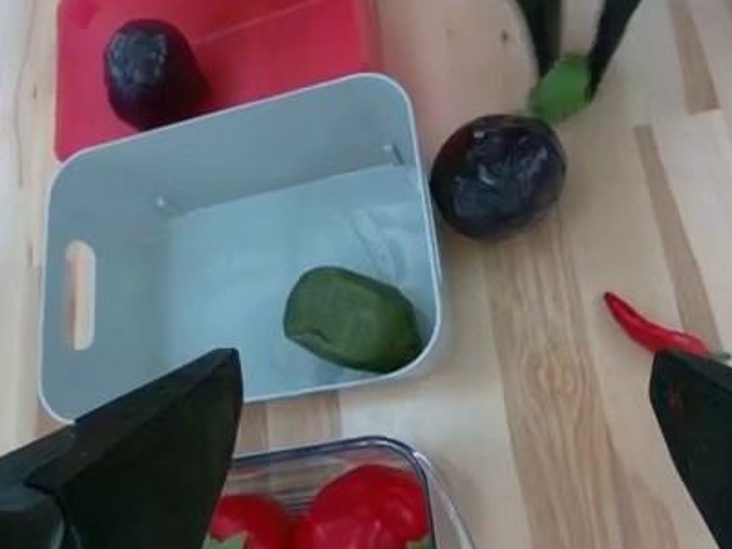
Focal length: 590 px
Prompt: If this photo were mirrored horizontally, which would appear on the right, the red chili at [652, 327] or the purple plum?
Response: the purple plum

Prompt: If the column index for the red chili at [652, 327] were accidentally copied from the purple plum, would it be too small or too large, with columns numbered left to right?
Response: too small

